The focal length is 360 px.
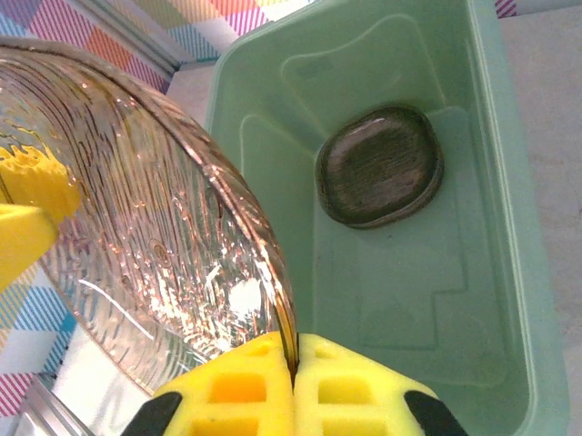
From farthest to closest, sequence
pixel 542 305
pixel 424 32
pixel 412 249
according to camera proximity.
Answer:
pixel 412 249 → pixel 424 32 → pixel 542 305

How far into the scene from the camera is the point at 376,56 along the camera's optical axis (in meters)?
0.365

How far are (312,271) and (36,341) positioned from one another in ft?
2.077

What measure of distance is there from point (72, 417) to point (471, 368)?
0.659m

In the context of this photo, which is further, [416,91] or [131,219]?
[416,91]

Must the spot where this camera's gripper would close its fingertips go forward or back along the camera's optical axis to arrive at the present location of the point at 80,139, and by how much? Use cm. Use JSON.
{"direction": "forward", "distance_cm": 4.0}

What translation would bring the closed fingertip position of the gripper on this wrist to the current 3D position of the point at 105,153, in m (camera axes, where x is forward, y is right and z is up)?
(0.039, -0.069, 0.060)

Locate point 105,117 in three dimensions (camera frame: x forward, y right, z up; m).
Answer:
(0.120, -0.062, 0.035)

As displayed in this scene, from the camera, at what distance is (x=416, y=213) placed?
40.1 centimetres

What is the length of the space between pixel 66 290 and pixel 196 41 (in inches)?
26.68

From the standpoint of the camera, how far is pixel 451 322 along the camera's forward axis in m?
0.359

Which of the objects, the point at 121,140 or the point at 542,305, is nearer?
the point at 121,140

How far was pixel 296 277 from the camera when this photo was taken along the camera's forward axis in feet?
1.430

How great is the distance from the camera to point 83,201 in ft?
0.498

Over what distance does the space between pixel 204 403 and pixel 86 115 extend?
107mm

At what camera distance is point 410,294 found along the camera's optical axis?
0.388 meters

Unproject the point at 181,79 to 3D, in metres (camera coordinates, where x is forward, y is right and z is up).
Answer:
(0.778, -0.230, 0.306)

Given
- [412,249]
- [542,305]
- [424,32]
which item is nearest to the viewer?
[542,305]

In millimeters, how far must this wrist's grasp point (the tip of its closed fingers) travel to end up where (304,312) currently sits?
351

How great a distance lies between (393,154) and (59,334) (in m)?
0.772

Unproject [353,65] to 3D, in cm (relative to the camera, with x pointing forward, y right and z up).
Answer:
(37.7, 7.0, 16.3)

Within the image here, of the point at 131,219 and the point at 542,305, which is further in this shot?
the point at 542,305

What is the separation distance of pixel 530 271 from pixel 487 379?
0.671 feet

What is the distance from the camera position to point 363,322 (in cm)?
40.4

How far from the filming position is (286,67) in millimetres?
378

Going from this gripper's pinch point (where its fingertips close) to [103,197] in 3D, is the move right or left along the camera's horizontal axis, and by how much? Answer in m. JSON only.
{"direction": "left", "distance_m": 0.077}

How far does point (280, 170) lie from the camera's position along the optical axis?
17.21 inches
